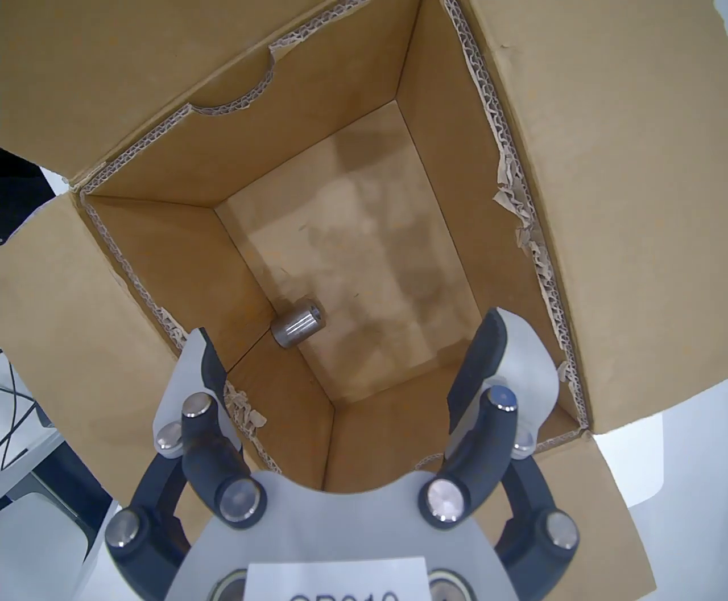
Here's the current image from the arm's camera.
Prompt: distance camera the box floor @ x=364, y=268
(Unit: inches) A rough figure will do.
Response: 12 inches or so.

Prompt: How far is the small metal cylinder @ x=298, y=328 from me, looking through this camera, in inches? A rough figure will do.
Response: Its depth is about 12 inches.

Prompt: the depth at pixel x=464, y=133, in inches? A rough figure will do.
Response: Pixel x=464, y=133 sits about 6 inches away.

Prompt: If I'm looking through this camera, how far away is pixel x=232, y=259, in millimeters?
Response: Close to 292 millimeters.

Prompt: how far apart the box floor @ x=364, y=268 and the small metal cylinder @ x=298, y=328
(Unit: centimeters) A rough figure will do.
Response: Looks like 10 centimeters.

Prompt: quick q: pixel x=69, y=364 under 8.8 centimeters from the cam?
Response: no

